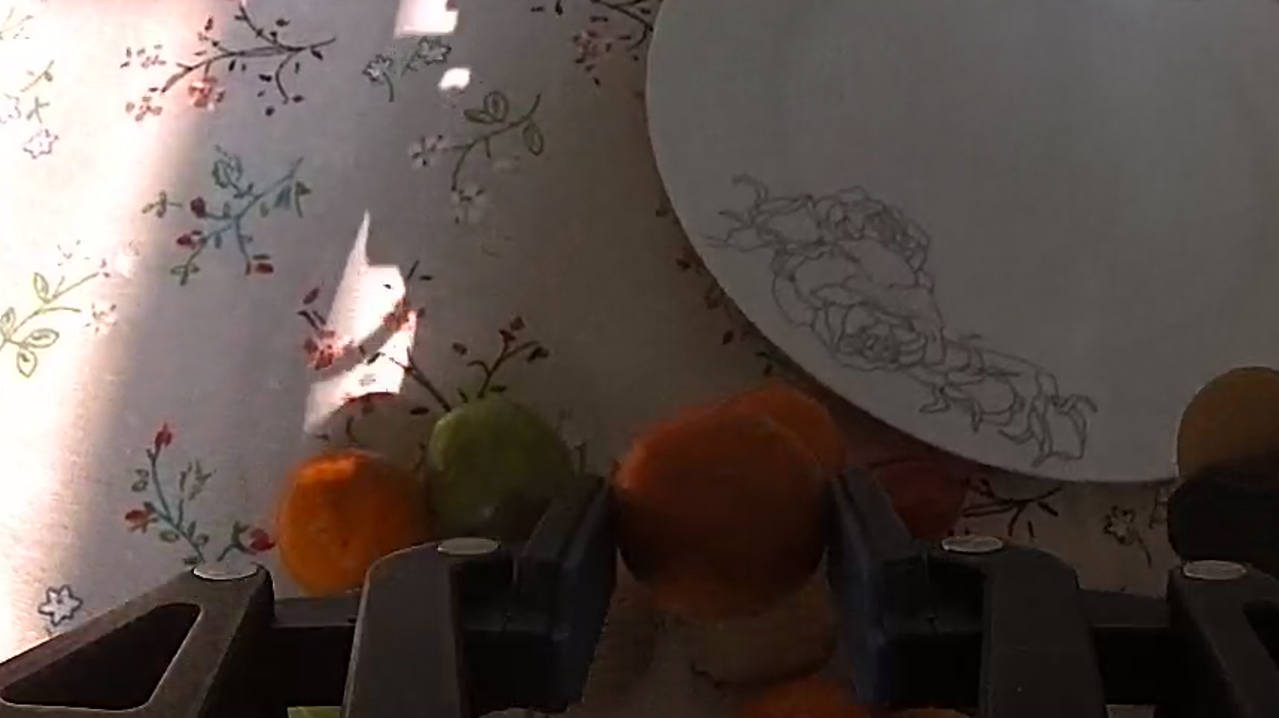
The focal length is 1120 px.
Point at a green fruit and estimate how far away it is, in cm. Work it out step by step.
Position in the image: (498, 466)
Opposite edges: (425, 461), (585, 476)
Size in the image = √((585 - 425)² + (476 - 461)²) = 161 px
True size ≈ 3.1 cm
Distance from the camera = focal length · true size / size in the image = 1120 · 3.1 / 161 = 21.6 cm
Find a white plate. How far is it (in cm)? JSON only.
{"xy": [1026, 125], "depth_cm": 29.2}
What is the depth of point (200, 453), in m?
0.22
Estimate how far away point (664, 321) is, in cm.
25.2
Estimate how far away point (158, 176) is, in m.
0.26
